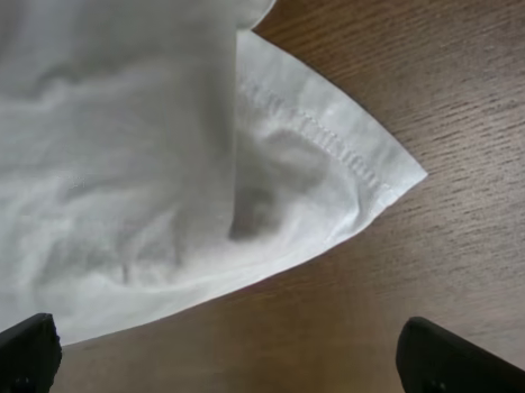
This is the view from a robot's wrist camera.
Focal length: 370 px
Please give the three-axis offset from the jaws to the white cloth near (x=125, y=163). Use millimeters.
43 mm to the left, 22 mm up and 72 mm forward
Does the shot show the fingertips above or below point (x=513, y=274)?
below
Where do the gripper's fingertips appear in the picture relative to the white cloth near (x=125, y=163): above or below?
below
